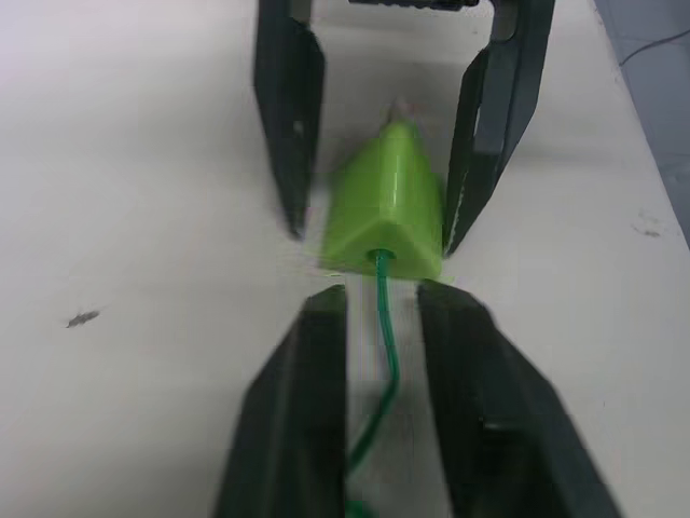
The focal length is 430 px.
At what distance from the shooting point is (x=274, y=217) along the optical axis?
0.389 ft

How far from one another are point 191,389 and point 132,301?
0.094 feet

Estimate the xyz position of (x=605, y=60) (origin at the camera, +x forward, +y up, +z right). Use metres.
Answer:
(0.158, 0.074, 0.099)

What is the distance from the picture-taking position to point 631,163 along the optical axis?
0.13m

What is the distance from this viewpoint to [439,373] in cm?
7.5

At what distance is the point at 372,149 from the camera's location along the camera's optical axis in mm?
106

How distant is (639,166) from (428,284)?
0.09 meters

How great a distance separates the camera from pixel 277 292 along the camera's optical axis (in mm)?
108

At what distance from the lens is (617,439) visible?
9.3 cm

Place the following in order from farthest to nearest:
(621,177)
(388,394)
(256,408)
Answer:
(621,177) → (388,394) → (256,408)

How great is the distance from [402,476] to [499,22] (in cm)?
10.4

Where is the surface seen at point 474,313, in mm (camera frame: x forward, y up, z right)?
(78, -10, 24)

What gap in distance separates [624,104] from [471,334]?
4.95 inches

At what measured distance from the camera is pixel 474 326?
0.07 metres

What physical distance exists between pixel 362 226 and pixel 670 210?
9.7 centimetres

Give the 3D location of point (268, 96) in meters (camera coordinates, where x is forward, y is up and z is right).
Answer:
(0.101, 0.038, -0.018)

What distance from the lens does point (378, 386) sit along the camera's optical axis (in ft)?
0.31

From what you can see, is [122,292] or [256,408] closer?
[256,408]

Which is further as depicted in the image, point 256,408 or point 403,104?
point 403,104

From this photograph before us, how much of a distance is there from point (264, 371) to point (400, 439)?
0.04 metres

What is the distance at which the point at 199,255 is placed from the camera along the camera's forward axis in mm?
113

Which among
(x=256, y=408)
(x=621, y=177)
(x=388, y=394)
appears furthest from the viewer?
(x=621, y=177)

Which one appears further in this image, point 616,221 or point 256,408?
point 616,221
